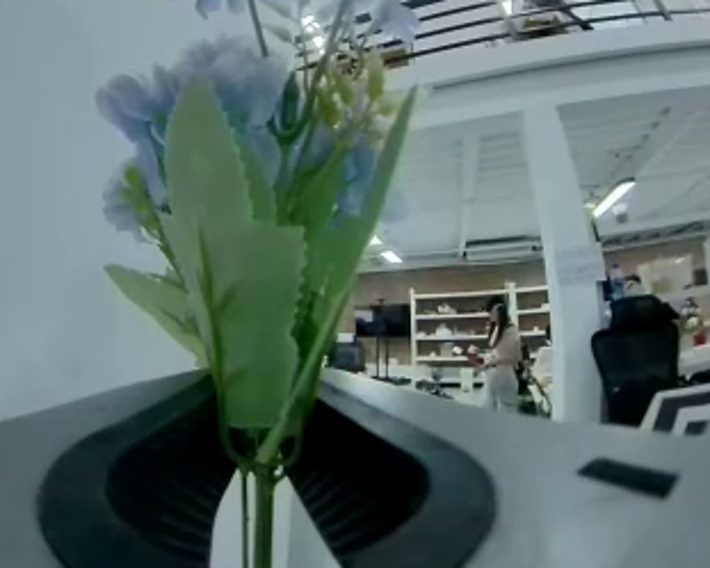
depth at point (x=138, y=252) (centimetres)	19.0
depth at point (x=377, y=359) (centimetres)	634.9
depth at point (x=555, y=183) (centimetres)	201.0
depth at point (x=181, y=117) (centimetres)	7.0
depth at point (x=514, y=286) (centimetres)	592.9
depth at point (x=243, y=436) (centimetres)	9.9
